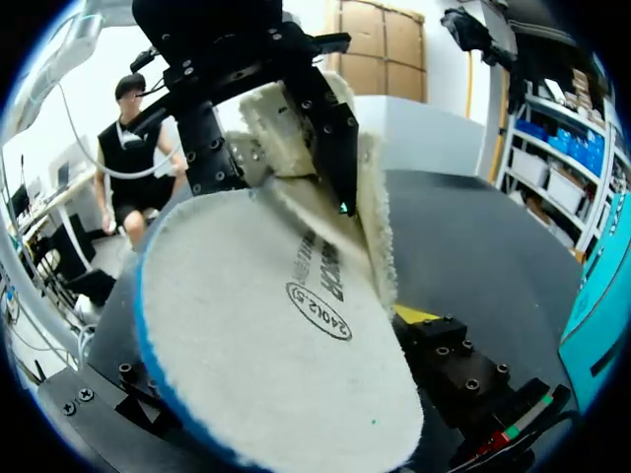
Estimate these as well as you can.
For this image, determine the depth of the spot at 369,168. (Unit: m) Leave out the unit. 0.092
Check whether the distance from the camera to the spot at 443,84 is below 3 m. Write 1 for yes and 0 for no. 1
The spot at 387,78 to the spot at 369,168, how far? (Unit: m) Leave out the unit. 1.575
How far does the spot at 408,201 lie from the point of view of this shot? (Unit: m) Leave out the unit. 0.260
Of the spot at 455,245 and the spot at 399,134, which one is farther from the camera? spot at 399,134
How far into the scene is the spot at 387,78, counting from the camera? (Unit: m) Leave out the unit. 1.128
